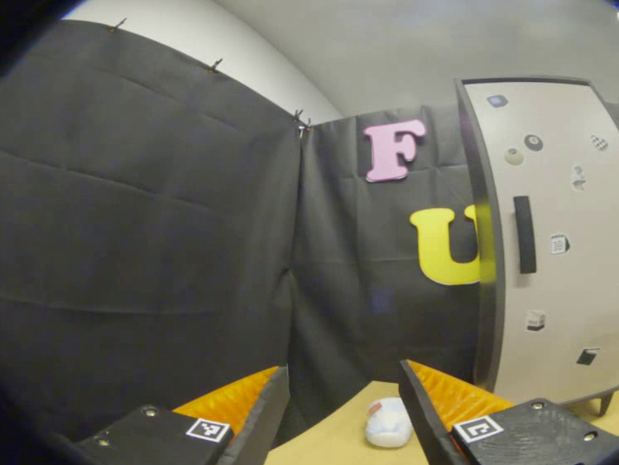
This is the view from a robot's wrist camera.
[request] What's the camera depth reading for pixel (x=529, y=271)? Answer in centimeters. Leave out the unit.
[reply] 30.9
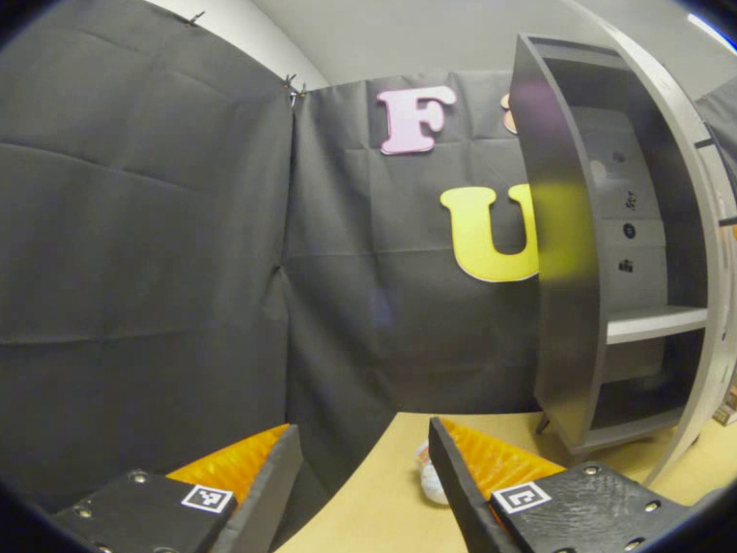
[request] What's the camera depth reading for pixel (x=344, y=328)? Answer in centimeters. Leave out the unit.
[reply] 97.5
